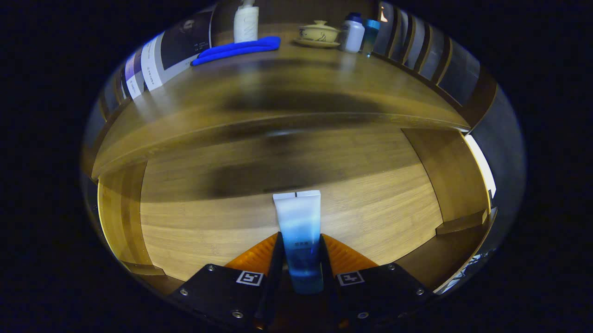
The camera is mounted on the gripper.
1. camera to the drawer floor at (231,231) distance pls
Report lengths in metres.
Approximately 0.140 m.
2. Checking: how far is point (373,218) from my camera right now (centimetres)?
Approximately 15.7 cm.
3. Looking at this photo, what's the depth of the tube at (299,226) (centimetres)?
Approximately 13.3 cm.
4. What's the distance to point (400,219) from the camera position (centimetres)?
Approximately 15.5 cm.
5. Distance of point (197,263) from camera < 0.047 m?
No.
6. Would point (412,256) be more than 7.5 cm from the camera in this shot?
Yes.
